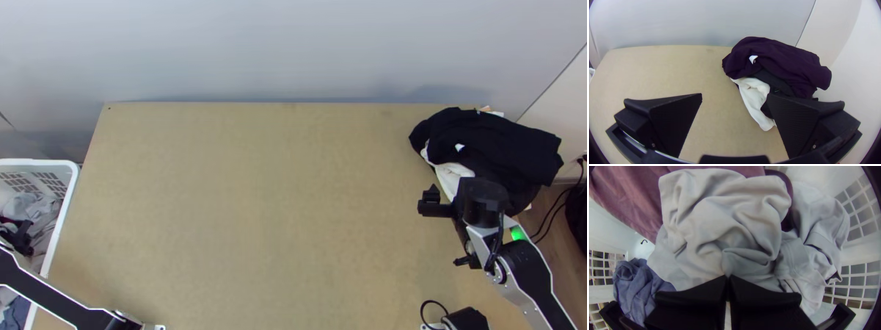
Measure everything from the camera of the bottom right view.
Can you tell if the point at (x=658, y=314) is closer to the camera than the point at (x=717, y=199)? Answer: yes
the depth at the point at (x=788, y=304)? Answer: 1.4 in
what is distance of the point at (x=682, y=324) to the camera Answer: 1.2 in
